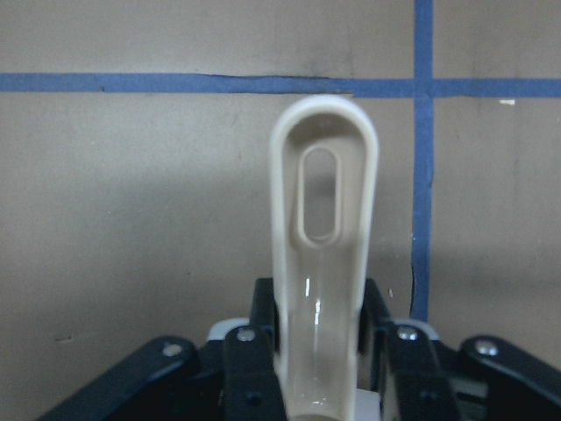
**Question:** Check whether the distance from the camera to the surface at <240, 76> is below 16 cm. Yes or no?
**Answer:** no

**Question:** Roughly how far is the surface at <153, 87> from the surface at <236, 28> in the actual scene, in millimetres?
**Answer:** 53 mm

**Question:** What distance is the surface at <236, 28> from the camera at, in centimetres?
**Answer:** 21.1 cm

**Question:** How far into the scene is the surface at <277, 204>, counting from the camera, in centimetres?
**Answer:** 13.2 cm

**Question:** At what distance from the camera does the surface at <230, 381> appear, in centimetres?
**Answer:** 8.2 cm

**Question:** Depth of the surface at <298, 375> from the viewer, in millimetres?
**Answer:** 164 mm

